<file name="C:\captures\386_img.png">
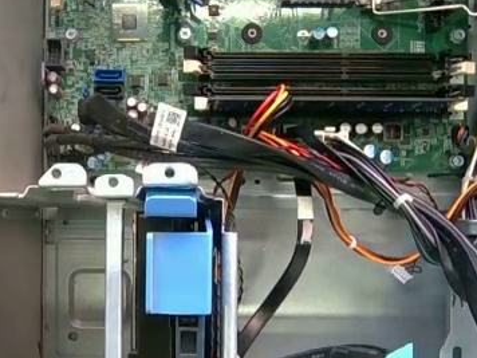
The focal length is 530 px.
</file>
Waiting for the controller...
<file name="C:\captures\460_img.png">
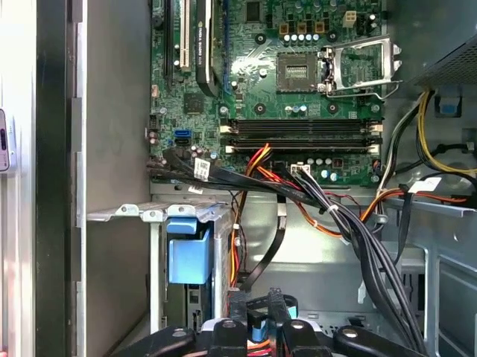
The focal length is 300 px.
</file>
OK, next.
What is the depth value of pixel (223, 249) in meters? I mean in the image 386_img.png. ~0.180 metres.
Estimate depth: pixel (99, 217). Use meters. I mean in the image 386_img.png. ~0.311 metres.
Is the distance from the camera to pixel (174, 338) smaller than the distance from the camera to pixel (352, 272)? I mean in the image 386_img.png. Yes.
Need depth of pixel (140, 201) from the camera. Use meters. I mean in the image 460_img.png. ~0.305 metres.
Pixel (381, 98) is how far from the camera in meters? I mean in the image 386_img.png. ~0.292 metres.
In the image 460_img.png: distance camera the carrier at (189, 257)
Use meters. ~0.177 metres.
